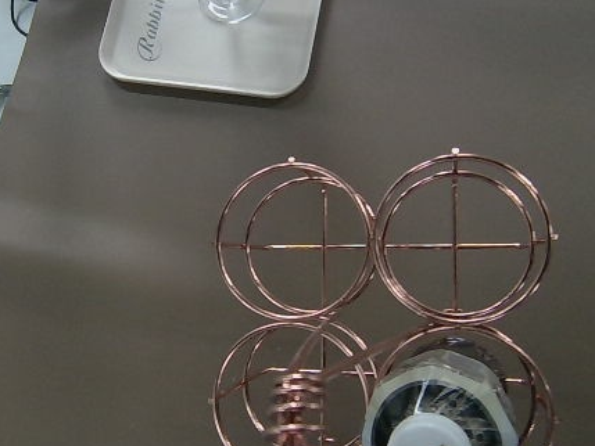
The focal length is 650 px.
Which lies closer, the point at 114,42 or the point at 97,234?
the point at 97,234

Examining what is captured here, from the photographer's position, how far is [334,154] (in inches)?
23.94

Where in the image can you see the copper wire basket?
(328, 245)

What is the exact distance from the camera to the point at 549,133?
587mm

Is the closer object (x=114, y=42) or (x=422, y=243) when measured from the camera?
(x=422, y=243)

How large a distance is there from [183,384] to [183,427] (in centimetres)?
3.7

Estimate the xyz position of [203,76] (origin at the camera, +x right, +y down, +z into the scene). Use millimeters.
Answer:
(-95, -147, 642)

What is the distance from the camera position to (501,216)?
1.893ft

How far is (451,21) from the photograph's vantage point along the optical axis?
0.62 m

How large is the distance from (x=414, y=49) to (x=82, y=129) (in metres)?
0.34

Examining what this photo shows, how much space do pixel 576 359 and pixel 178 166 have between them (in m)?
0.39

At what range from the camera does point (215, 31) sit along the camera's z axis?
0.65 m

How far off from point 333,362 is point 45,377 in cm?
27.2

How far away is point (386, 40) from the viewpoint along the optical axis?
62.6 cm

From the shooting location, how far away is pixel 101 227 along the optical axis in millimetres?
622

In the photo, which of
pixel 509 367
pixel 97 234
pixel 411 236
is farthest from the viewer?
pixel 97 234

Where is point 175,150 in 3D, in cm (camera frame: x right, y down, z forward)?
(-12.0, -7.2, 63.0)

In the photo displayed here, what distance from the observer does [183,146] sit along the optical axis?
62.9cm
